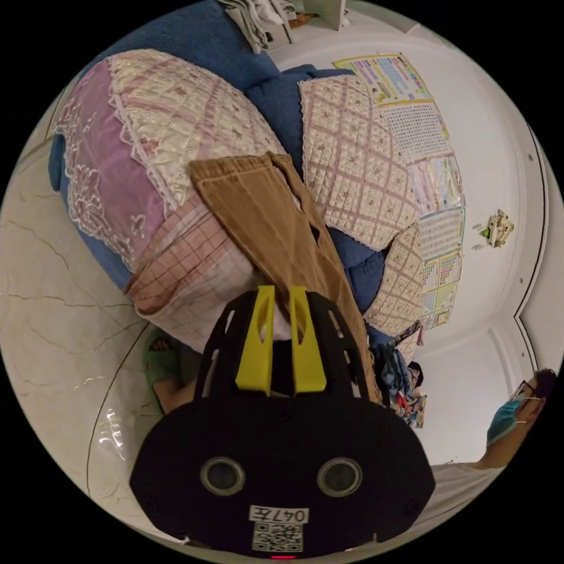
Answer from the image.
How far does the spot at pixel (403, 288) lie from the point of view of this shot?
A. 3.5ft B. 7.1ft C. 5.0ft
C.
Say which is more distant from the camera: the spot at pixel (348, 235) or the spot at pixel (405, 300).
A. the spot at pixel (348, 235) B. the spot at pixel (405, 300)
B.
what depth is the spot at pixel (395, 303) at
A. 5.3ft B. 11.5ft
A.
Quick one: depth of the spot at pixel (429, 232)?
A. 5.2ft B. 8.6ft
A.
Tell me how far into the scene the spot at pixel (390, 382) sits, measured from the camera.
A. 1.2ft B. 4.1ft C. 0.7ft D. 2.2ft
B.
How far is the spot at pixel (407, 190) from me, looking through this camera?
A. 2.1ft B. 3.3ft
B.
